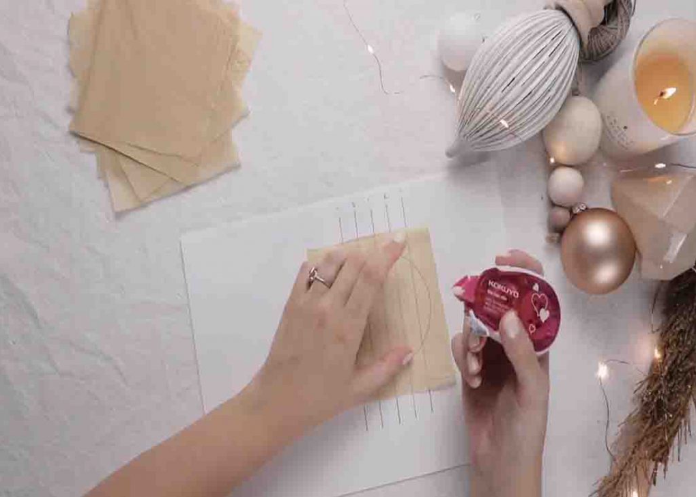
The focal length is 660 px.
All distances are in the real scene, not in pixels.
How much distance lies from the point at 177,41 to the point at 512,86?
1.00 ft

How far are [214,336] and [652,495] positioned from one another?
409 millimetres

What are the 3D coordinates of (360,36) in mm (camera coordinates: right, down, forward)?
(12, -195, 606)

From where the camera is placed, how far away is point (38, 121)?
61cm

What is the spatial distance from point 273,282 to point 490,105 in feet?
0.80

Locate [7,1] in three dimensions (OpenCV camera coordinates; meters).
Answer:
(-0.32, -0.23, 0.62)

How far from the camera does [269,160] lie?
60 cm

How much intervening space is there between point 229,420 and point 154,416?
0.28 ft

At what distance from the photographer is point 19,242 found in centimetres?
61

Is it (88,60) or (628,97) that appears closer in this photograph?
(628,97)

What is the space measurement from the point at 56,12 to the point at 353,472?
504 millimetres

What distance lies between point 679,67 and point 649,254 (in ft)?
0.51

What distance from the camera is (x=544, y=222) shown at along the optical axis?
589mm

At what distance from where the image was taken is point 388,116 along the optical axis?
60 cm

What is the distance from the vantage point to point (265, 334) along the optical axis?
0.59 meters

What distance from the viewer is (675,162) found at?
23.3 inches

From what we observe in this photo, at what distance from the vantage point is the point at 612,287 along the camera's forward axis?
55 cm

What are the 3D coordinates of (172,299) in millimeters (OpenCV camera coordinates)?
(-160, 46, 599)

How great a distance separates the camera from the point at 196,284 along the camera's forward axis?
1.96 ft
